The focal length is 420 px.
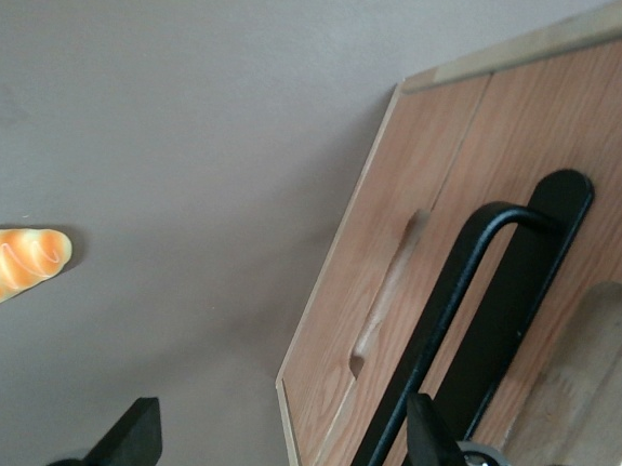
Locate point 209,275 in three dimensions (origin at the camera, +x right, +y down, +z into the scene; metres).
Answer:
(-0.097, 0.040, 0.400)

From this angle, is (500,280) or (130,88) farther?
(130,88)

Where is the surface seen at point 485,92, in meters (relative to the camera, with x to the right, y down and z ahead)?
(0.101, -0.081, 0.245)

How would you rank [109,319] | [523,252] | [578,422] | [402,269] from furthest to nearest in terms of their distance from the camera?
1. [109,319]
2. [402,269]
3. [523,252]
4. [578,422]

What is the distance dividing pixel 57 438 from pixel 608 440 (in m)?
0.472

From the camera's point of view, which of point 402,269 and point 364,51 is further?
point 364,51

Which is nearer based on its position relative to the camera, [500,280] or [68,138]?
[500,280]

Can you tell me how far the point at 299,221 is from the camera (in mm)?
403

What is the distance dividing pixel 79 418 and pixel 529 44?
485mm

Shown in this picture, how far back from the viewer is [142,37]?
346 mm

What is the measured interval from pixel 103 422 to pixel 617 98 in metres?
0.480

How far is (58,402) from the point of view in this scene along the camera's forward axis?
0.403m

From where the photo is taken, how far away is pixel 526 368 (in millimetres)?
153

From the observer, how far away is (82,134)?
0.354 metres

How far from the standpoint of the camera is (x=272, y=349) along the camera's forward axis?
42.9cm

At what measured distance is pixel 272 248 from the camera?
40.4 cm

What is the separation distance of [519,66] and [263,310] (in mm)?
300

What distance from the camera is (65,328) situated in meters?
0.387

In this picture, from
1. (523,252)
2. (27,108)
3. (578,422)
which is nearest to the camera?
(578,422)

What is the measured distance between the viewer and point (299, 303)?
42.3 cm

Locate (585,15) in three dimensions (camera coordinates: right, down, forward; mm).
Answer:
(120, -95, 186)

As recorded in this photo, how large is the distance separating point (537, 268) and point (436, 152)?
0.132m

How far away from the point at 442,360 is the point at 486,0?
346 mm
